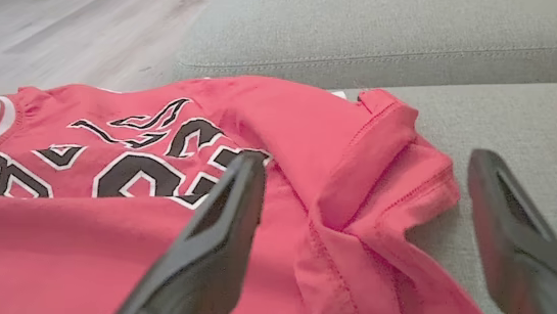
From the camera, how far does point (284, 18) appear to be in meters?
0.62

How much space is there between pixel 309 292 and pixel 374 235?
32 mm

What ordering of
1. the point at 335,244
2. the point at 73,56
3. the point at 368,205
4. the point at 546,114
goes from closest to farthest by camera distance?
the point at 335,244 → the point at 368,205 → the point at 546,114 → the point at 73,56

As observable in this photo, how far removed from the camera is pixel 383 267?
0.20 meters

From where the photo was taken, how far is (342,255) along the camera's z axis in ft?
0.62

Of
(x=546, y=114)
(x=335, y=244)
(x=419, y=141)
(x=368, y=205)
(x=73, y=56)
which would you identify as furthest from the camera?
(x=73, y=56)

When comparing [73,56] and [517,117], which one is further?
[73,56]

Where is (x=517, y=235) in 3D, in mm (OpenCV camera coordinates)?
(40, 13, 80)

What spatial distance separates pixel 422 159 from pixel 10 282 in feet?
0.62

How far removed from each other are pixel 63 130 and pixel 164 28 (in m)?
1.53

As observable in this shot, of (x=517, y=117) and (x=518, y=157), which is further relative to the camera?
(x=517, y=117)

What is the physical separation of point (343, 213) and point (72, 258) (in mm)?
127

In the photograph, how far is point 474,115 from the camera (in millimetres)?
334

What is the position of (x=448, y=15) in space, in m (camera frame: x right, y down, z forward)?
(0.203, -0.170, 0.577)

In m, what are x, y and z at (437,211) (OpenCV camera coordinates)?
(0.068, 0.023, 0.208)

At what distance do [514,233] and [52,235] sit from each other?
0.758 ft

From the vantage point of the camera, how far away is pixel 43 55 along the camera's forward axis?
171.0 cm

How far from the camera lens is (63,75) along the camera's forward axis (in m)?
1.53

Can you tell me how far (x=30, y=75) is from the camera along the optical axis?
5.174ft

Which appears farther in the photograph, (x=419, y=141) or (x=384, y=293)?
(x=419, y=141)

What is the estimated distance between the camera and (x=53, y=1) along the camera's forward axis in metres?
2.29

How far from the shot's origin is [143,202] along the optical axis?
253 millimetres
